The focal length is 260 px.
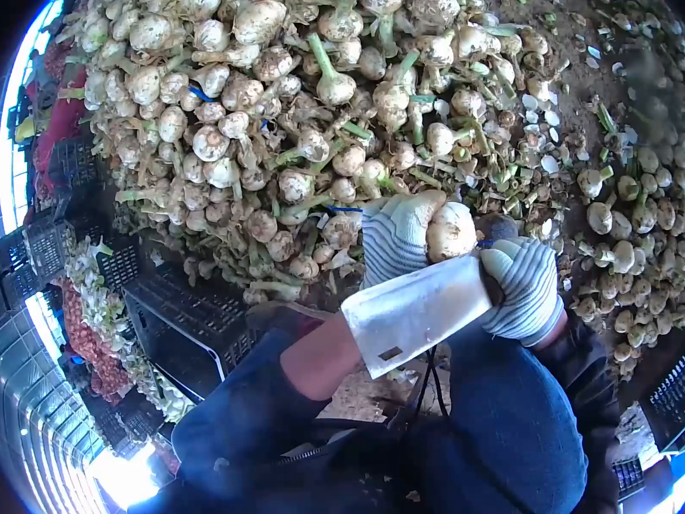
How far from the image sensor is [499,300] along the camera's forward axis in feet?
0.64

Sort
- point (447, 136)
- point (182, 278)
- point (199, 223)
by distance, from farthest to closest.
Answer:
point (182, 278), point (199, 223), point (447, 136)

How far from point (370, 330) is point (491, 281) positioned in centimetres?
12.2

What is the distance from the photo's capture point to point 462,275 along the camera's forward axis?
0.633 ft

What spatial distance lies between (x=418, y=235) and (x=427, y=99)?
30.4 cm

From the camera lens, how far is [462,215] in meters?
0.20

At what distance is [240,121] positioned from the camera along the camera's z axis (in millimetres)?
291

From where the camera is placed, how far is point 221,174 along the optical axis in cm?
33.7

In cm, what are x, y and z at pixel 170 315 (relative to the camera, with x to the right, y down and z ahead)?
(-43.5, 14.1, 54.7)

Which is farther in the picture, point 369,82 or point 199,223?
point 199,223

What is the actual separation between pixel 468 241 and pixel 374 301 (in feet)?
0.33

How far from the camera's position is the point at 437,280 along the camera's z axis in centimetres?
18.1

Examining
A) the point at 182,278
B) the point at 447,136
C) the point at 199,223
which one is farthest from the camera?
the point at 182,278

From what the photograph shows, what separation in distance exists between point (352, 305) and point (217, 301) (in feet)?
2.07

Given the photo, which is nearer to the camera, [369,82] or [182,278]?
[369,82]

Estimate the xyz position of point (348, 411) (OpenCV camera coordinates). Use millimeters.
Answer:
(13, 511, 768)

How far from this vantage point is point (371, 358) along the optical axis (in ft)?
0.48

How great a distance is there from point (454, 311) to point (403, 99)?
31.3 cm

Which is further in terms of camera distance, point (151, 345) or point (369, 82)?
point (151, 345)

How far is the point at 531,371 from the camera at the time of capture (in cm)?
17.9

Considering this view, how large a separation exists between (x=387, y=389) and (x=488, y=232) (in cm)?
52.5

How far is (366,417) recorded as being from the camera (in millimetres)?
747

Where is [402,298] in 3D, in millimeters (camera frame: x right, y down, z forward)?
(38, 27, 164)
